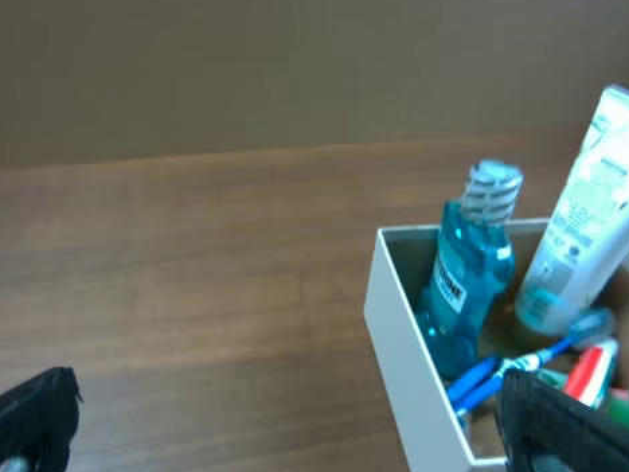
Query: Estimate the camera's range to point 280,94. (in cm) Digits only.
Result: 61.6
Query: How much is the distance from point 254,428 to point 592,229, in cm? Digits only.
Result: 27.8
Query: Does point 254,428 or point 495,332 sit farther from the camera?
Result: point 495,332
Query: Estimate depth: point 592,229. (in cm) Digits only.
Result: 30.9
Query: Say the depth of point 230,416. (in cm) Digits only.
Result: 32.8
Query: How far is it from point 280,94 over to point 230,416, in cm? Digits only.
Result: 44.3
Query: In terms of depth, which comes first from the camera: point 74,215 or point 42,370?
Result: point 42,370
Query: How far does point 74,215 sit from point 495,332, in cm? Digits only.
Result: 48.7
